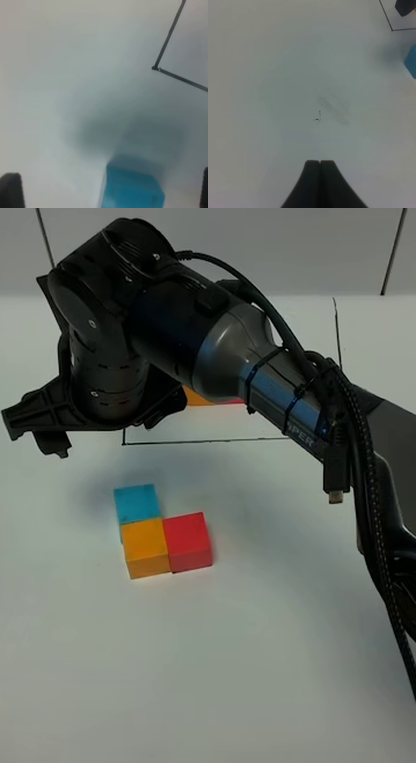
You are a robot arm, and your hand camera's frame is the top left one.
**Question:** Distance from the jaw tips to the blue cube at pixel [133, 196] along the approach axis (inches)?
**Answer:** 1.4

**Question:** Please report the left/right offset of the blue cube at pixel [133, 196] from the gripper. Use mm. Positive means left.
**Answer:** -20

